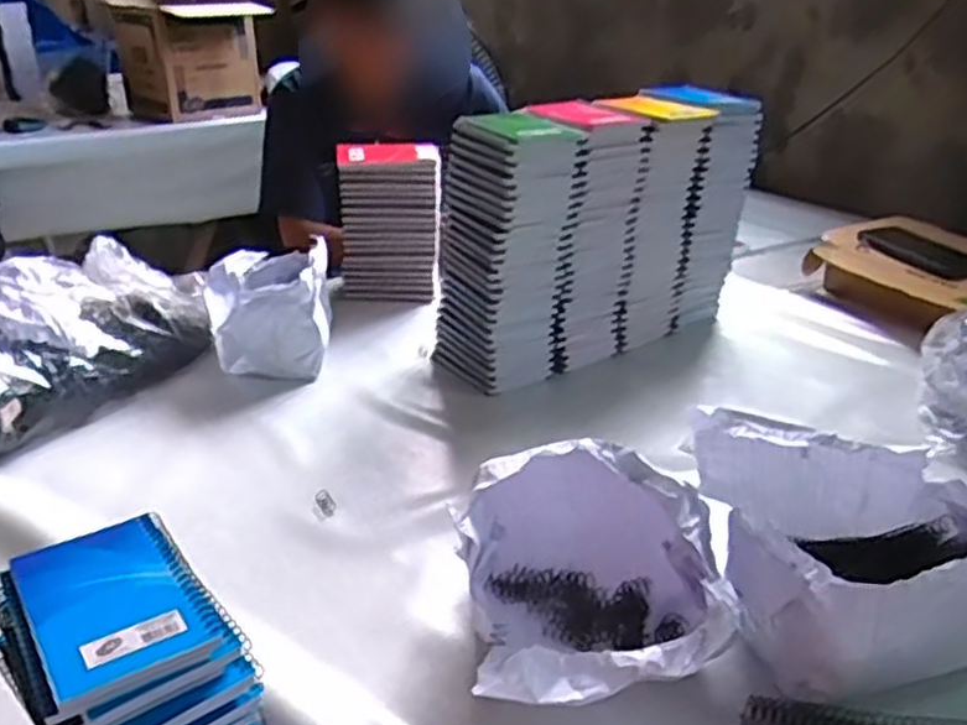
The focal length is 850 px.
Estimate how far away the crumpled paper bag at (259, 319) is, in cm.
105.7
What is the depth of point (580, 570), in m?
0.539
